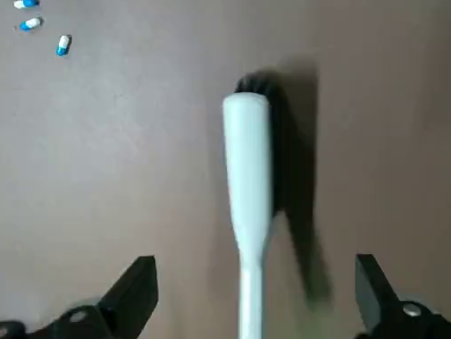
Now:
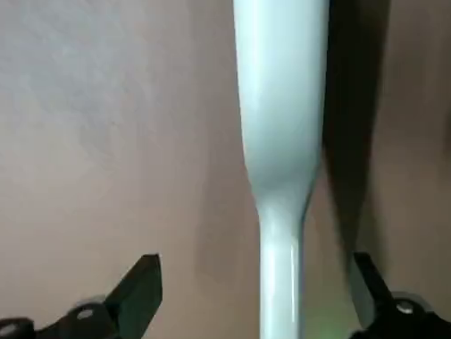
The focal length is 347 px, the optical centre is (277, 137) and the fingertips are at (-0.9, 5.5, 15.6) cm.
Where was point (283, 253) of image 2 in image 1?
[253, 276]
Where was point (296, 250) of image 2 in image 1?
[260, 275]
